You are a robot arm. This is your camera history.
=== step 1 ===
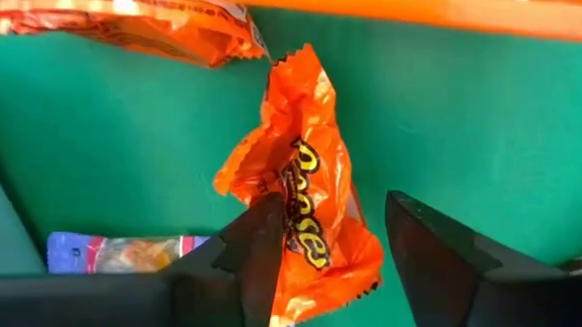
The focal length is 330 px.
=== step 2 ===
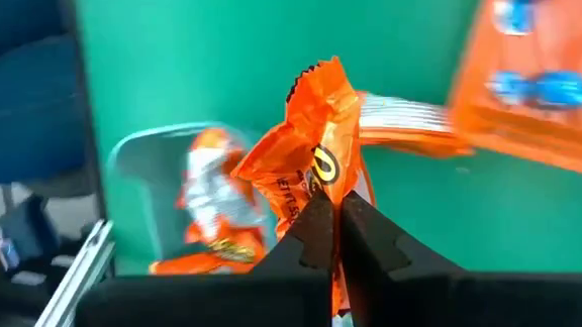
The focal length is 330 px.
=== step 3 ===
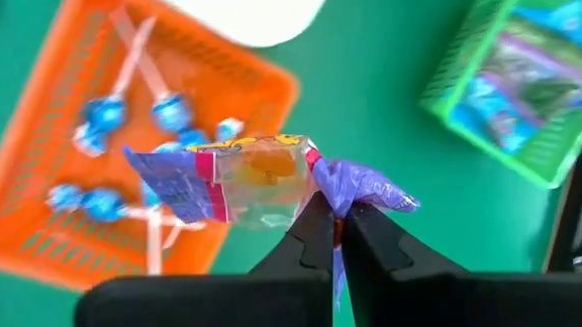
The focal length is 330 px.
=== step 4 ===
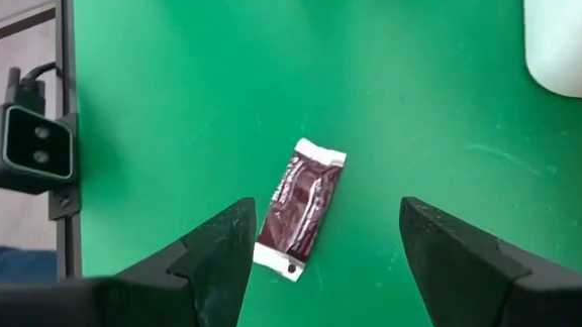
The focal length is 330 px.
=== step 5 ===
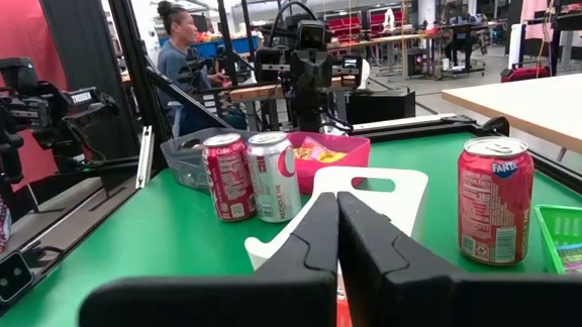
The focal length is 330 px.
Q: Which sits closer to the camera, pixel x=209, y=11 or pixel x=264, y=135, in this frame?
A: Pixel x=264, y=135.
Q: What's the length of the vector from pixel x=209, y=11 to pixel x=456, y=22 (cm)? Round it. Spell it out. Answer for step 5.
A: Three hundred forty-one centimetres.
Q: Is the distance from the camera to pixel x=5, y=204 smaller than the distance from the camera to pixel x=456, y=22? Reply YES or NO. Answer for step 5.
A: YES.
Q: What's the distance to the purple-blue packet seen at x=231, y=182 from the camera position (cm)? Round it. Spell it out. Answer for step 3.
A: Eleven centimetres.
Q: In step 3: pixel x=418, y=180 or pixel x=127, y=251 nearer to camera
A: Pixel x=127, y=251.
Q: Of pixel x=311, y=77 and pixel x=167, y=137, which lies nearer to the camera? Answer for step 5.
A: Pixel x=311, y=77.
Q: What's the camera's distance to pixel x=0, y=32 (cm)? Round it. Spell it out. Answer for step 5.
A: Two hundred fifteen centimetres.
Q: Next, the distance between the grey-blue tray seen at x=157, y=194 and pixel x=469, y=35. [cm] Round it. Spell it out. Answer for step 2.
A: Twenty-two centimetres.
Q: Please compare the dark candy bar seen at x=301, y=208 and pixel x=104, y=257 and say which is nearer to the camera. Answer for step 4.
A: The dark candy bar seen at x=301, y=208.
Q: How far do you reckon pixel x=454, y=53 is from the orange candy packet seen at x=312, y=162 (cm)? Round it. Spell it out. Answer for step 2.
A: Thirteen centimetres.
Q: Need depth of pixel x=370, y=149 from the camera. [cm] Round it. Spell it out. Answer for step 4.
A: Twenty centimetres.
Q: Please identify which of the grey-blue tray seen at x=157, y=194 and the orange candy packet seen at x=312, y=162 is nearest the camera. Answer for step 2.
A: The orange candy packet.
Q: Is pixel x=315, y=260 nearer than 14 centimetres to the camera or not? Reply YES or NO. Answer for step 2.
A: YES.
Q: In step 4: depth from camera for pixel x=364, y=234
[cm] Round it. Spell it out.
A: Nineteen centimetres.
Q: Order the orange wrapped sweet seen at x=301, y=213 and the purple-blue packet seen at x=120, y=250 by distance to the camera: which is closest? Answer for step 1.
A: The orange wrapped sweet.
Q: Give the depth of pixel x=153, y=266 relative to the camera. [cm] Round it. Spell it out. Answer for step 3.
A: Twenty-one centimetres.
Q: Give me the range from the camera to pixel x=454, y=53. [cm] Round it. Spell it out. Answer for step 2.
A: Eighteen centimetres.
